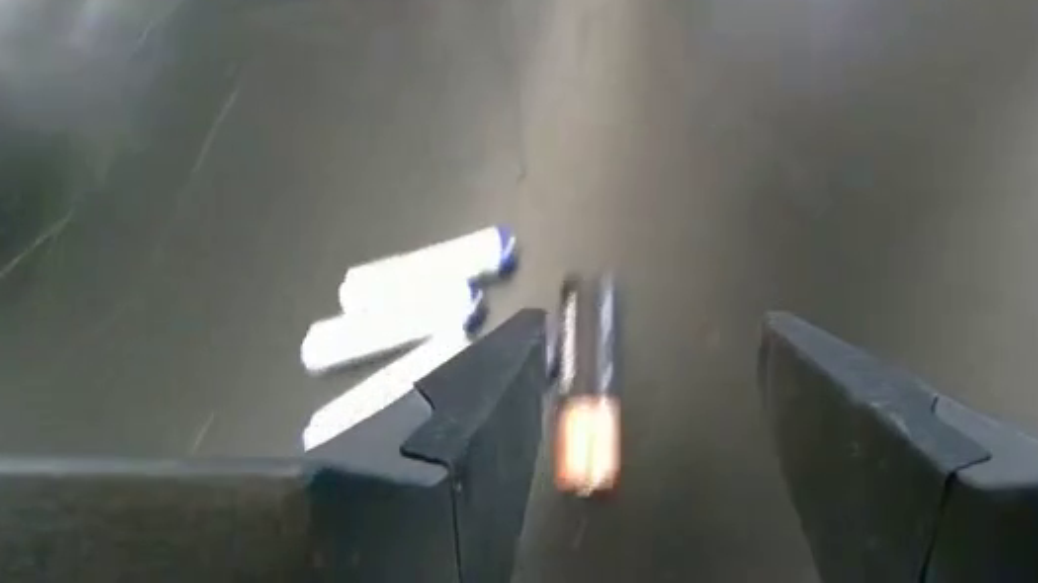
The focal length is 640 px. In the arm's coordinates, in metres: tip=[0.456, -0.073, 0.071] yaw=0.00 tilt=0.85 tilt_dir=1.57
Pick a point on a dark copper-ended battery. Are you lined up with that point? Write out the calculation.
Dark copper-ended battery: pixel (588, 390)
Where the gripper would land, going straight down: (639, 412)
Offset right in the picture ~ -0.012 m
Offset up in the picture ~ 0.005 m
Picture right, in the arm's axes = (cos(yaw), sin(yaw)) = (cos(0.00), sin(0.00)) = (1.000, 0.000)
Picture up, in the arm's axes = (-sin(yaw), cos(yaw)) = (0.000, 1.000)
Move = offset right * picture right + offset up * picture up = -0.012 * (1.000, 0.000) + 0.005 * (0.000, 1.000) = (-0.012, 0.005) m
New position = tip + move = (0.456, -0.073) + (-0.012, 0.005) = (0.444, -0.068) m
Distance to move = sqrt((-0.012)**2 + 0.005**2) = 0.013 m
Lined up (within 0.02 m)? 0.013 < 0.02, so yes
